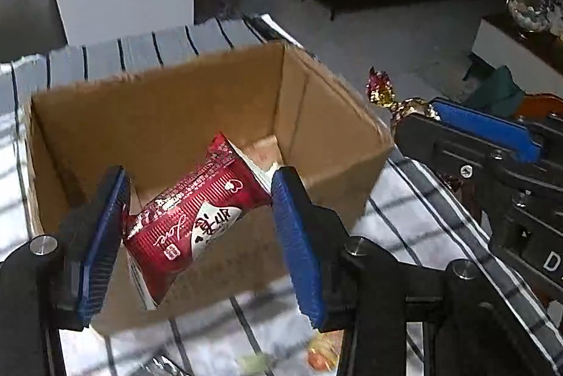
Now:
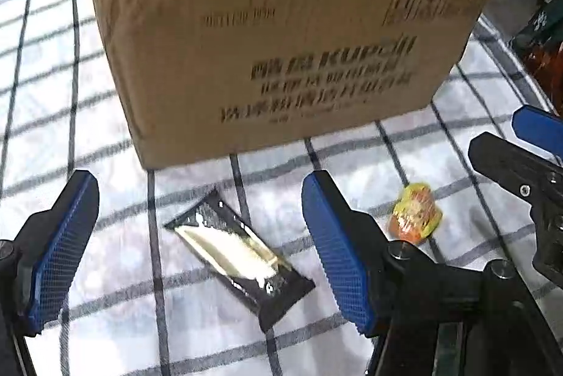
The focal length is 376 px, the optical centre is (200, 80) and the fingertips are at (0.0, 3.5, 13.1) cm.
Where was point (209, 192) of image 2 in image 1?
[155, 350]
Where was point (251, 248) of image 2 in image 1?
out of view
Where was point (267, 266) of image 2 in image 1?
out of view
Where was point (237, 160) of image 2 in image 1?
[176, 322]
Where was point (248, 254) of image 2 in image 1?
out of view
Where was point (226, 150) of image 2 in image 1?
[166, 314]
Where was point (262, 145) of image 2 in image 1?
[195, 306]
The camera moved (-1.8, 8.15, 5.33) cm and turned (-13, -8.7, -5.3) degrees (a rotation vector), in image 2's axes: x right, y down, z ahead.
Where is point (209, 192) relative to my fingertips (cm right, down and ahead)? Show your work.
Match in image 1: (155, 350)
Lens distortion: too large to triangulate
Depth by eye ~ 23.2 cm
Right of the camera ~ 0.6 cm
Down from the camera ~ 7.2 cm
From the fingertips = (right, down, depth) - fingertips = (0.6, 7.2, 23.2) - (0.0, 3.5, 13.1) = (0.6, 3.7, 10.1) cm
Between the fingers? no
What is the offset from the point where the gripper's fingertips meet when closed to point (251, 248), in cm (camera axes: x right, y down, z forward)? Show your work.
Match in image 1: out of view, so can't triangulate
Depth by eye ~ 20.2 cm
Right of the camera ~ 2.9 cm
Down from the camera ~ 9.8 cm
From the fingertips = (right, down, depth) - fingertips = (2.9, 9.8, 20.2) - (0.0, 3.5, 13.1) = (2.9, 6.3, 7.1) cm
Between the fingers? no
